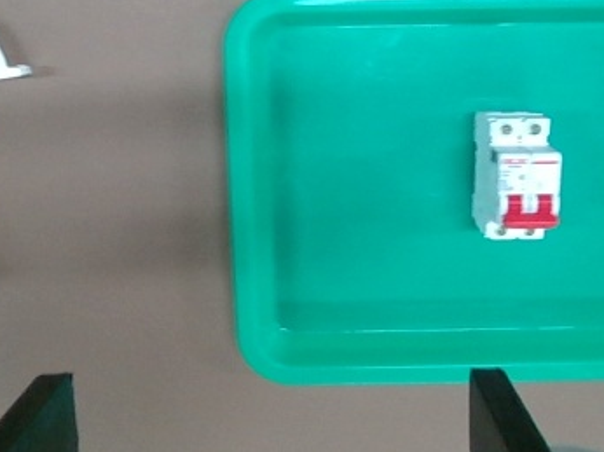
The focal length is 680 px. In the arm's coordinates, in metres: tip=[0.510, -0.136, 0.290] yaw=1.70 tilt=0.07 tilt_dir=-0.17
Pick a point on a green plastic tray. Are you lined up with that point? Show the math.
Green plastic tray: pixel (372, 281)
Spot straight below the gripper: (305, 146)
Offset right in the picture ≈ 0.046 m
Offset up in the picture ≈ -0.097 m
Picture right, in the arm's axes = (cos(yaw), sin(yaw)) = (cos(1.70), sin(1.70)) = (-0.129, 0.992)
Picture up, in the arm's axes = (-sin(yaw), cos(yaw)) = (-0.992, -0.129)
Move = offset right · picture right + offset up · picture up = 0.046 · (-0.129, 0.992) + (-0.097) · (-0.992, -0.129) = (0.090, 0.058) m
New position = tip + move = (0.510, -0.136) + (0.090, 0.058) = (0.600, -0.078) m
Length of the move = √(0.090² + 0.058²) = 0.107 m
Lined up (within 0.02 m)? 0.107 ≥ 0.02, so no
